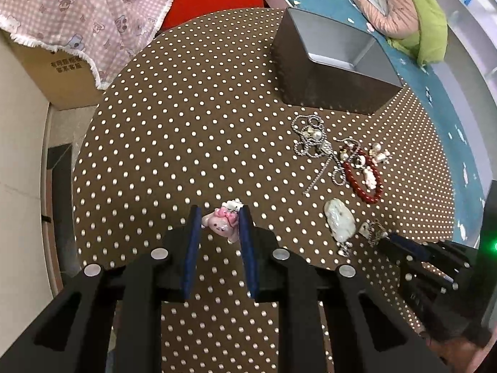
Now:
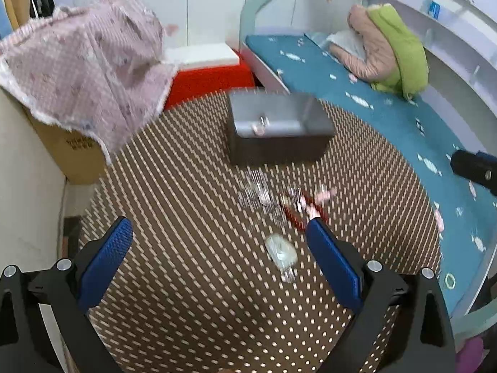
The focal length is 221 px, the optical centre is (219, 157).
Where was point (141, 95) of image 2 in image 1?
[138, 9]
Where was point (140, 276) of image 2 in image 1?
hidden
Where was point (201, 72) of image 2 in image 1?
out of view
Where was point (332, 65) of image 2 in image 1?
[350, 9]
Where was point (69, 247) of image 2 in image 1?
[54, 181]
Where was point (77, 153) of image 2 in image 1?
[62, 75]
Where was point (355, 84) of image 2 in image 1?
[372, 34]
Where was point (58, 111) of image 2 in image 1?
[42, 31]
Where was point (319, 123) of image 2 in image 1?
[380, 72]
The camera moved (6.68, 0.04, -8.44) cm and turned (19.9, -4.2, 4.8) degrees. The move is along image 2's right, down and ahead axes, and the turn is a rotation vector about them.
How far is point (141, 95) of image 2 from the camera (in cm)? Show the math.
In image 1: (138, 9)
Lens distortion: too large to triangulate
Depth: about 107.2 cm
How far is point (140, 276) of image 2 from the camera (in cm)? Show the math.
In image 1: hidden, so can't triangulate
Depth: about 21.0 cm
